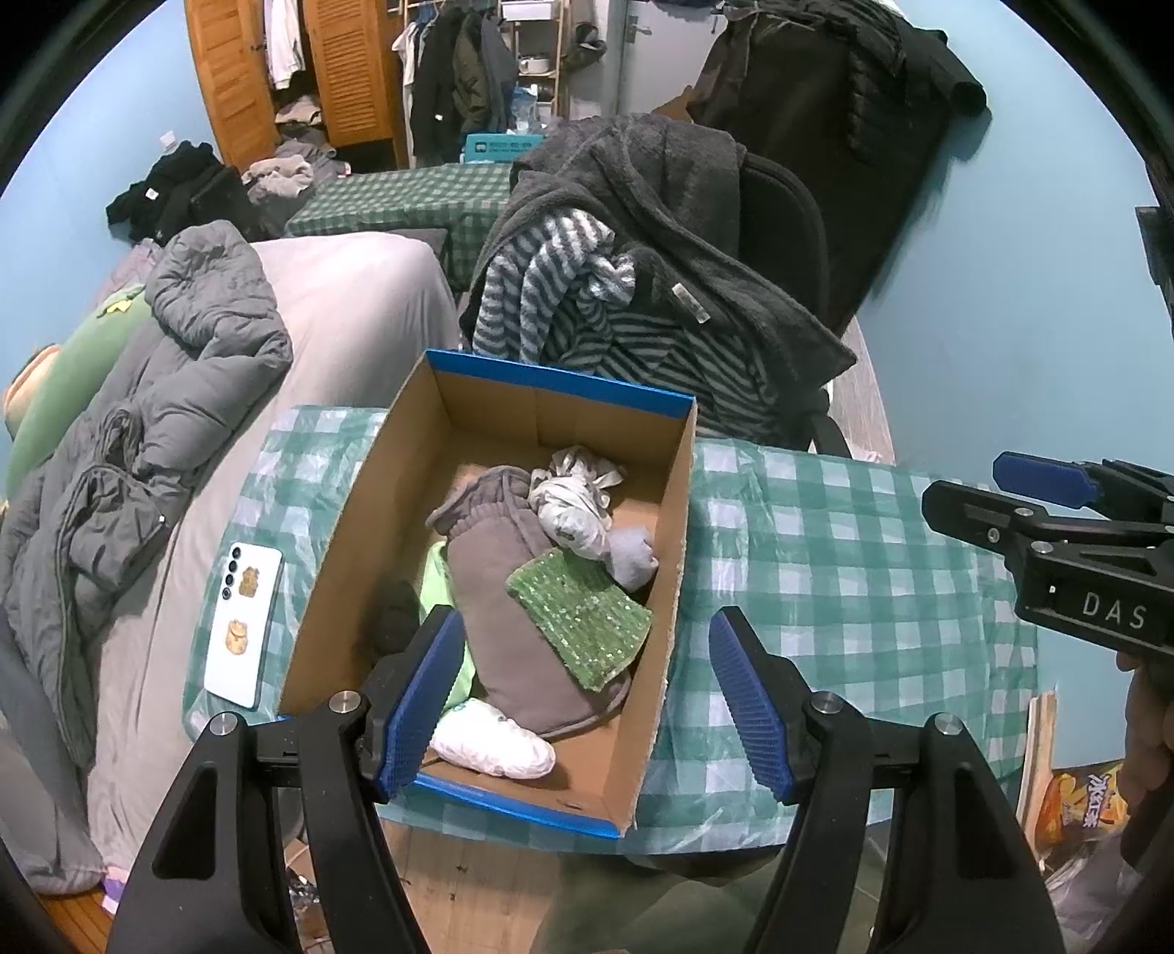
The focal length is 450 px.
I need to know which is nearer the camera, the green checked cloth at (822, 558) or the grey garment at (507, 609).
The grey garment.
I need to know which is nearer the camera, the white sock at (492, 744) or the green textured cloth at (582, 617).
The white sock.
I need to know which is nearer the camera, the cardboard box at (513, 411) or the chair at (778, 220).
The cardboard box.
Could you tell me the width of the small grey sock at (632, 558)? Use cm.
3.7 cm.
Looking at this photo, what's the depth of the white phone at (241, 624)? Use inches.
12.9 in.
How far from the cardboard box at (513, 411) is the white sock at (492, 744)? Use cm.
27.3 cm.
